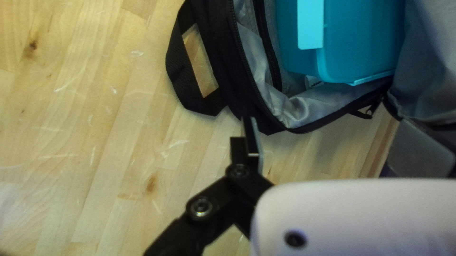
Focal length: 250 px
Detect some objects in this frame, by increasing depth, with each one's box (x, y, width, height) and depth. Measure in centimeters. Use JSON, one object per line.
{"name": "teal plastic container", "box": [276, 0, 129, 85], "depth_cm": 24.5}
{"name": "black lunch bag", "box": [166, 0, 290, 135], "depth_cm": 28.8}

